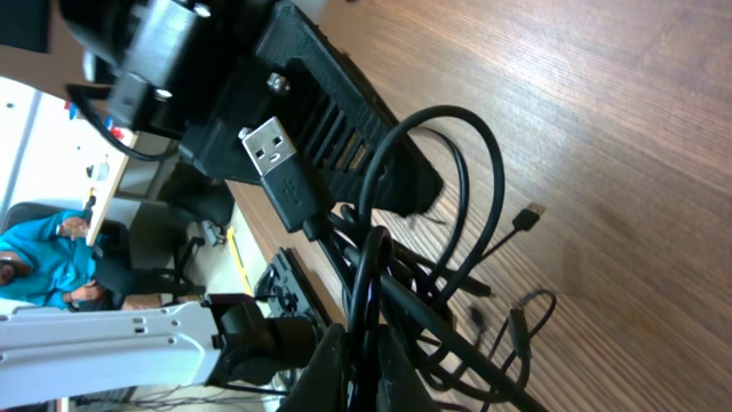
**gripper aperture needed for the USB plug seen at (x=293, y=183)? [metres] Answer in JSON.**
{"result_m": 0.016}

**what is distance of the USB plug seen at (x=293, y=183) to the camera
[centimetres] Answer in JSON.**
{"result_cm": 11.2}

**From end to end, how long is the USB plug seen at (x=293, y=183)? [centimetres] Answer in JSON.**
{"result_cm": 3.9}

